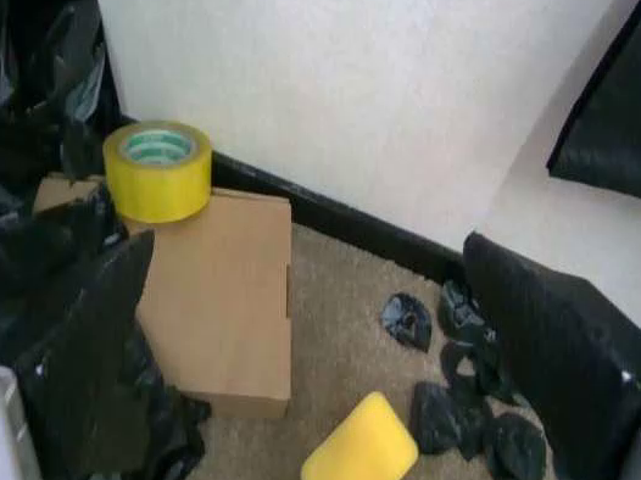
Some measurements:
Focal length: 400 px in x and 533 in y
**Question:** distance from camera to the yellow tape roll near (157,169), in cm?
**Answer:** 41.0 cm

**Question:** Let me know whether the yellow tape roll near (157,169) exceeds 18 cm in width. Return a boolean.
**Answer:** false

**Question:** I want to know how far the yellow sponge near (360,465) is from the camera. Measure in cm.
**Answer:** 40.2 cm

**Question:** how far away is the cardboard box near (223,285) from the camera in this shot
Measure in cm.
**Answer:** 43.1 cm

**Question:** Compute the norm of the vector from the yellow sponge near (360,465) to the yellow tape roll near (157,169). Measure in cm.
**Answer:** 30.8 cm

